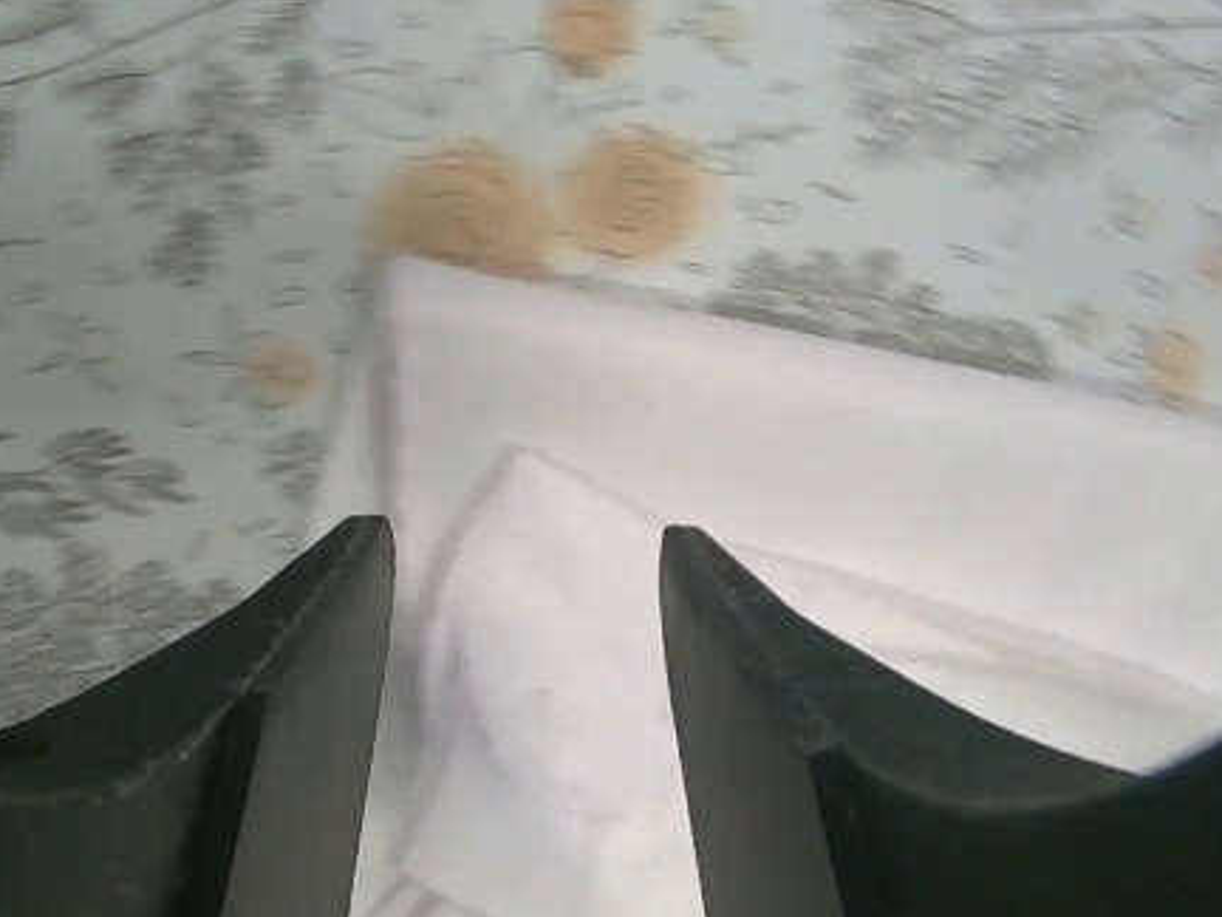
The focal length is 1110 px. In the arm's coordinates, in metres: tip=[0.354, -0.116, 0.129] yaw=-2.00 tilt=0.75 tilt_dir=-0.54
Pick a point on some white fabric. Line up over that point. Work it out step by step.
White fabric: at (1130, 584)
Spot straight below the gripper: (481, 427)
Offset right in the image: about 0.160 m
Offset up in the image: about -0.039 m
Image right, in the arm's axes = (cos(yaw), sin(yaw)) = (cos(-2.00), sin(-2.00)) = (-0.416, -0.909)
Image up, in the arm's axes = (-sin(yaw), cos(yaw)) = (0.909, -0.416)
Move = offset right * image right + offset up * image up = 0.160 * (-0.416, -0.909) + (-0.039) * (0.909, -0.416) = (-0.102, -0.129) m
New position = tip + move = (0.354, -0.116) + (-0.102, -0.129) = (0.252, -0.245) m
Distance to move = sqrt((-0.102)^2 + (-0.129)^2) = 0.164 m
Lined up to begin with (within 0.02 m)? 0.164 >= 0.02, so no
